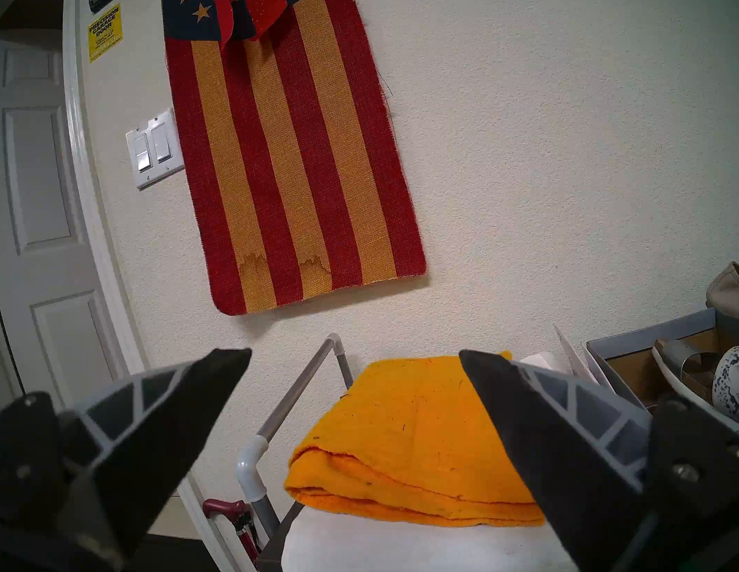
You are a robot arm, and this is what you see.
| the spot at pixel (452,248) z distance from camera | 48.5 centimetres |
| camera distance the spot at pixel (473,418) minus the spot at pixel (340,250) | -25.4 centimetres |
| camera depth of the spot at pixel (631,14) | 38.1 centimetres |
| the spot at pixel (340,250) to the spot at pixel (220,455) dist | 45.5 centimetres |
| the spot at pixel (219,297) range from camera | 50.7 centimetres |
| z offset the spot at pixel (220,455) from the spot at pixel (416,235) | 12.7 centimetres |
